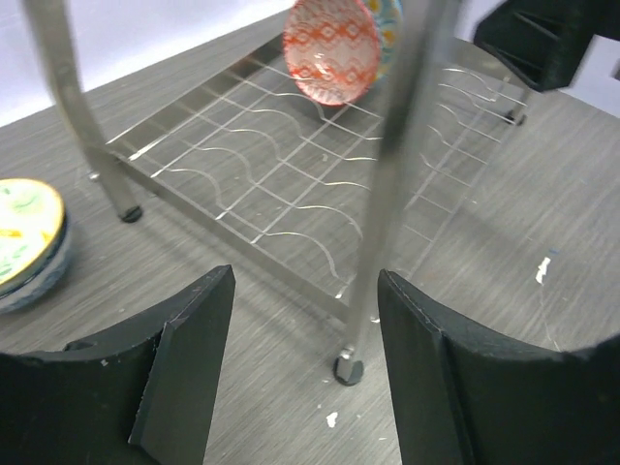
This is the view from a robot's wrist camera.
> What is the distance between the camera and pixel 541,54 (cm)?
20.0 cm
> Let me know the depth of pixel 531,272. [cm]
34.6 cm
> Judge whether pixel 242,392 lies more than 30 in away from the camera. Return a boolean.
False
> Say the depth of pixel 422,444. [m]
0.092 m
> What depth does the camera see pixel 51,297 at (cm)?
33.1 cm
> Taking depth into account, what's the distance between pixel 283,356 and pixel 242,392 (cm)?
4.0 cm
